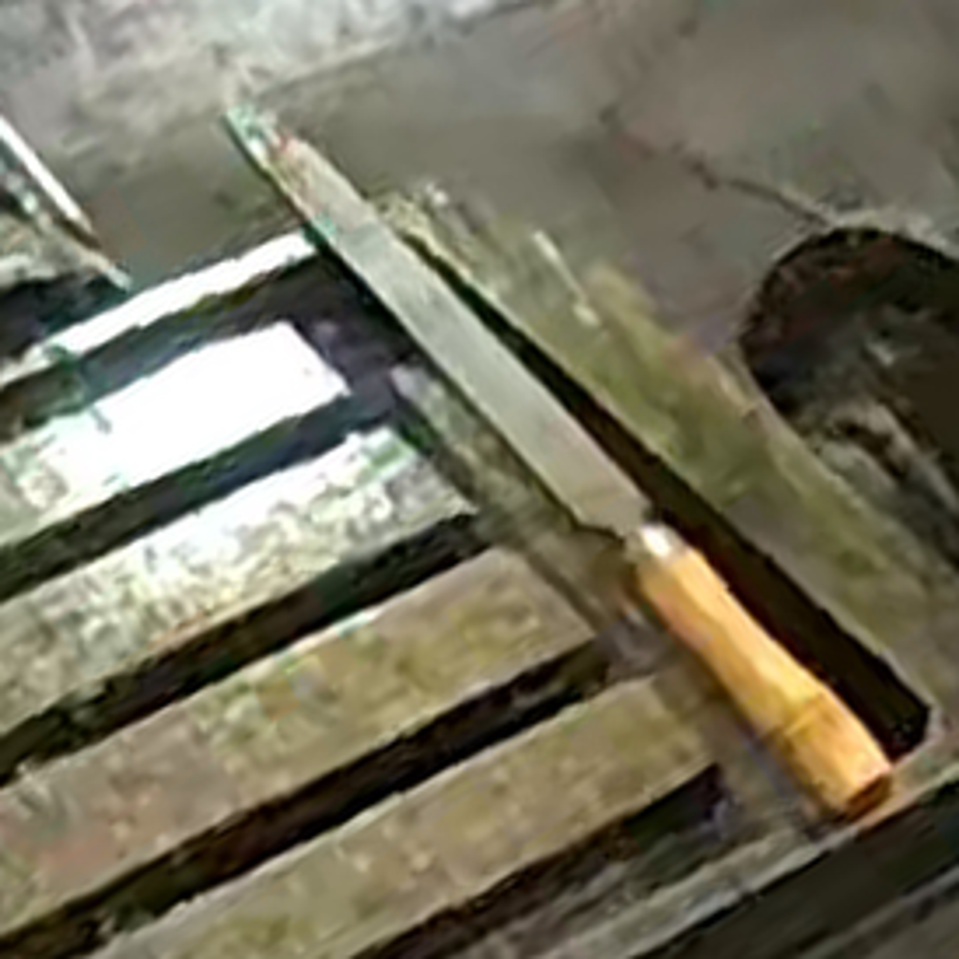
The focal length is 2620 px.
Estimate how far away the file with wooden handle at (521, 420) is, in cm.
65.1
